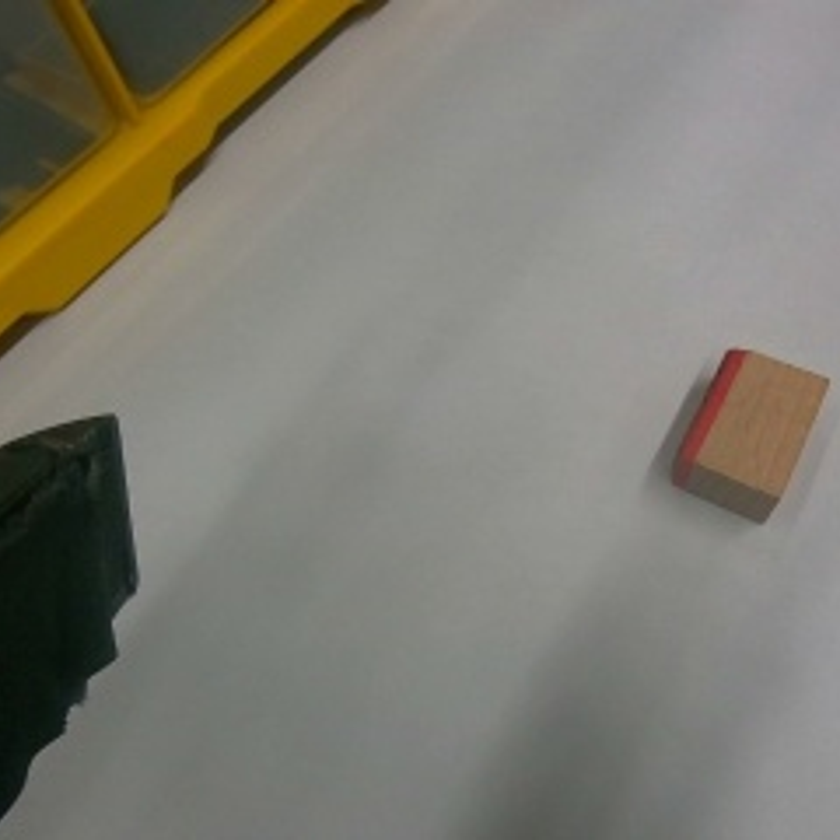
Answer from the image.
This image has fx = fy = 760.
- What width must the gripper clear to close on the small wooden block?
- 0.024 meters
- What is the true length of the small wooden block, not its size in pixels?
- 0.038 meters
